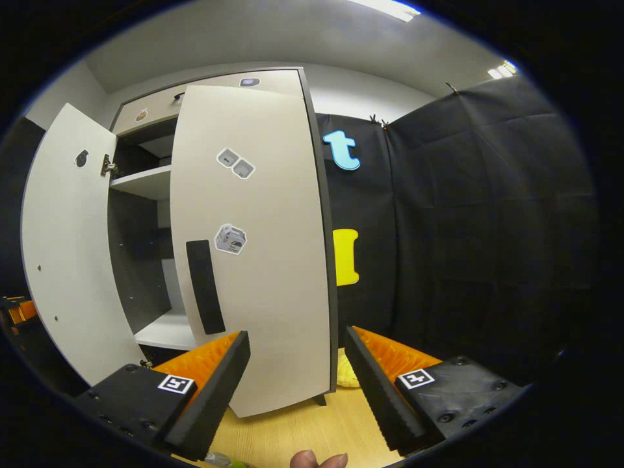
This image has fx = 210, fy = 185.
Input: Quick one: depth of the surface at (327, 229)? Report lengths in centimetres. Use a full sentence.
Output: The surface at (327, 229) sits 37.2 centimeters from the camera.
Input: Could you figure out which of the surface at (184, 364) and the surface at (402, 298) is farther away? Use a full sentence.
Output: Between the surface at (184, 364) and the surface at (402, 298), the one lying at greater depth is the surface at (402, 298).
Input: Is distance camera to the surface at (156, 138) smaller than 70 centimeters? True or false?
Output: True.
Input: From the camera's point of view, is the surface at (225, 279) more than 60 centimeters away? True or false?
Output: False.
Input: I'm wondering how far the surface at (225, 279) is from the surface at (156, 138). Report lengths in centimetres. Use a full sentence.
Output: The surface at (225, 279) lies at a distance from the surface at (156, 138) of about 48.8 centimeters.
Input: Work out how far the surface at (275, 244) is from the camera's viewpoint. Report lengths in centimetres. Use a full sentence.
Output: The distance from the camera to the surface at (275, 244) is 33.6 centimeters.
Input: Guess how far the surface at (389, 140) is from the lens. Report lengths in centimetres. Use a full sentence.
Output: The distance between the camera and the surface at (389, 140) comes out to 112.1 centimeters.
